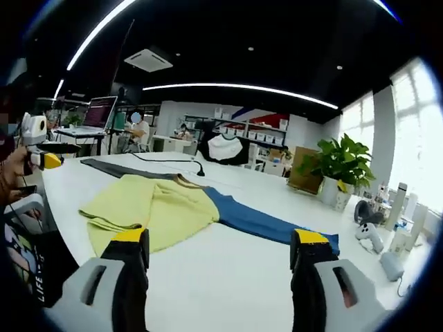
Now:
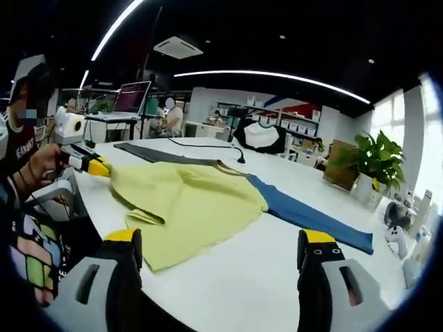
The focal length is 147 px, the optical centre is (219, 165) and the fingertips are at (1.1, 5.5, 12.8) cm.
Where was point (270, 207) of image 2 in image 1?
[221, 217]
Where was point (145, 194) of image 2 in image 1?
[111, 207]
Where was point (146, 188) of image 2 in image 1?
[112, 202]
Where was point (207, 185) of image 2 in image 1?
[166, 198]
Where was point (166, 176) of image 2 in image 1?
[131, 191]
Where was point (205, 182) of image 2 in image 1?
[164, 196]
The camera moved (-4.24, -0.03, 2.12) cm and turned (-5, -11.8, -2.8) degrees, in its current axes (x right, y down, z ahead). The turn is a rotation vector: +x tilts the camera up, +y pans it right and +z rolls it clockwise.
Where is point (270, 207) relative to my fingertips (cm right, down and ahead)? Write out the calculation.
Same point in image 1: (221, 217)
Lens distortion: too large to triangulate
Depth ≈ 29.6 cm
Right of the camera ≈ 11.0 cm
Down from the camera ≈ 9.2 cm
From the fingertips = (right, down, depth) - fingertips = (11.0, 9.2, 29.6) - (1.1, 5.5, 12.8) = (9.9, 3.7, 16.8) cm
Is that point where the fingertips would close? no
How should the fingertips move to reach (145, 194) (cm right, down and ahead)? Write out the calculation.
Same point in image 1: (111, 207)
Lens distortion: too large to triangulate
Depth ≈ 24.0 cm
Right of the camera ≈ -13.5 cm
Down from the camera ≈ 5.2 cm
From the fingertips = (right, down, depth) - fingertips = (-13.5, 5.2, 24.0) - (1.1, 5.5, 12.8) = (-14.6, -0.3, 11.2) cm
Is that point where the fingertips would close? no
